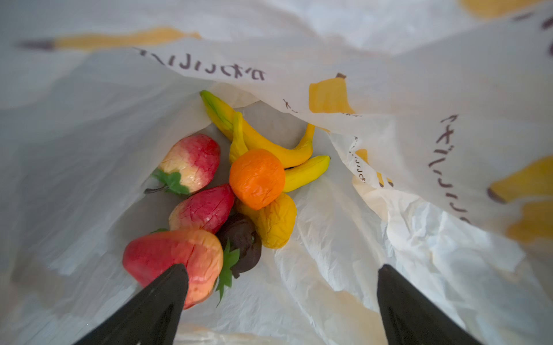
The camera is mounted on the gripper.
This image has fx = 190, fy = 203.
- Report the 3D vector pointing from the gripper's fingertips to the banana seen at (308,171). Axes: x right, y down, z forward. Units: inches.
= (1.8, -1.7, 8.1)
